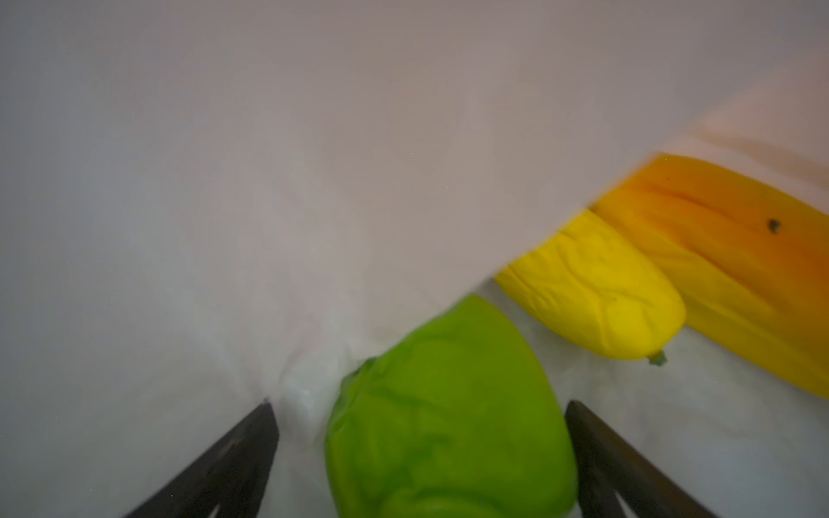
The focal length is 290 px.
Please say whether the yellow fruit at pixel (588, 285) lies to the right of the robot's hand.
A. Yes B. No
A. Yes

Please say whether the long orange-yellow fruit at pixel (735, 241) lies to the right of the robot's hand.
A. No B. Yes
B. Yes

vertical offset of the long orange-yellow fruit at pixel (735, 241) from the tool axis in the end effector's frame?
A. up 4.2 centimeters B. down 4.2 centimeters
A. up 4.2 centimeters

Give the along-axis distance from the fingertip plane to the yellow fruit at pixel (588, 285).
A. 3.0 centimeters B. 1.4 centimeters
A. 3.0 centimeters

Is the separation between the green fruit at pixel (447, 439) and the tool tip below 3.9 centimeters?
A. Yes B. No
A. Yes

